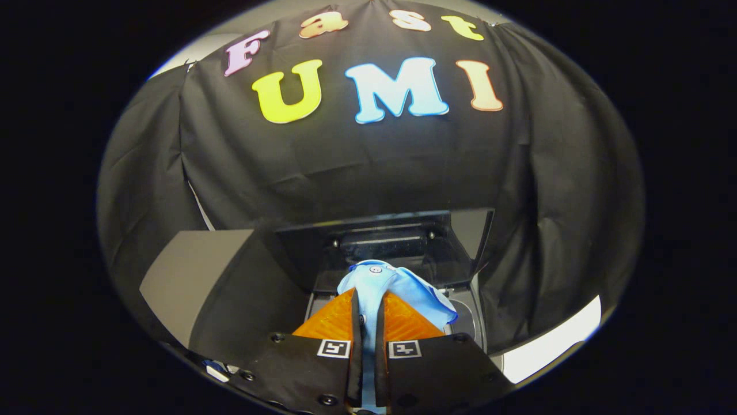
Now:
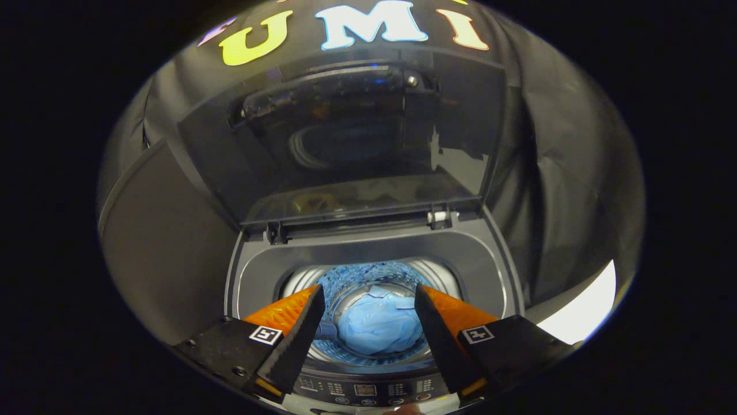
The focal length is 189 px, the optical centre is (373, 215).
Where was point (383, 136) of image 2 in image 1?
[412, 257]
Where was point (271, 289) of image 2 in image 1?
hidden
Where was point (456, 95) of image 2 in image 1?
[456, 234]
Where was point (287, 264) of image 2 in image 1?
hidden
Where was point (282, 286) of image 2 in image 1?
hidden
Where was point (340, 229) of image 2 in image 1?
hidden
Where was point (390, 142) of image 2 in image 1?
[415, 259]
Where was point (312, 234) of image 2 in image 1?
hidden
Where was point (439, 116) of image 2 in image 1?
[444, 246]
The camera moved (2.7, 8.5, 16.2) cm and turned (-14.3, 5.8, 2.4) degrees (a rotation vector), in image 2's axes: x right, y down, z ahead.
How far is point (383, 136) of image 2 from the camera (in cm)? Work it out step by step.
Match in image 1: (412, 257)
Lens distortion: too large to triangulate
Depth by eye ≈ 16.3 cm
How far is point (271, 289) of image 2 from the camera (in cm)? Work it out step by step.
Match in image 1: hidden, so can't triangulate
Depth by eye ≈ 23.2 cm
